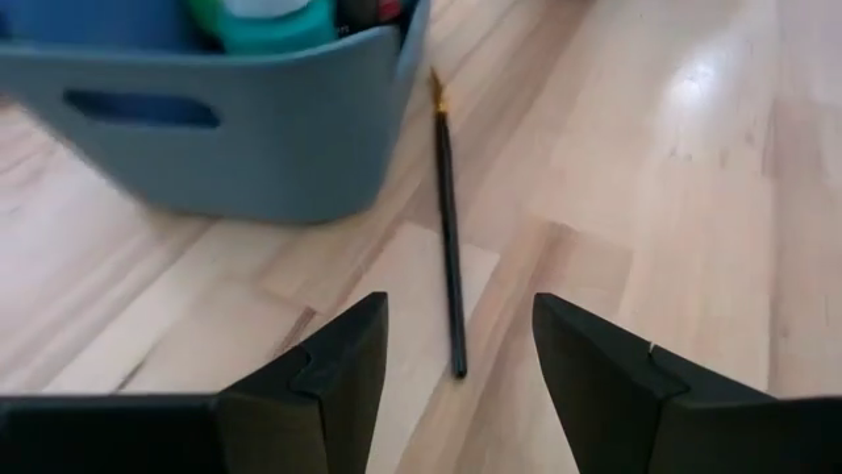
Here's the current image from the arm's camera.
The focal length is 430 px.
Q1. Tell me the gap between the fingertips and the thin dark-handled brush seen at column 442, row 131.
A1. 12.2 cm

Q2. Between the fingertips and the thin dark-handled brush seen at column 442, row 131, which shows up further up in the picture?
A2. the thin dark-handled brush seen at column 442, row 131

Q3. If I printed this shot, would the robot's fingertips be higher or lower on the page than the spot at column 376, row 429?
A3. higher

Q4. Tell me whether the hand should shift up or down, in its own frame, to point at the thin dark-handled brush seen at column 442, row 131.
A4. up

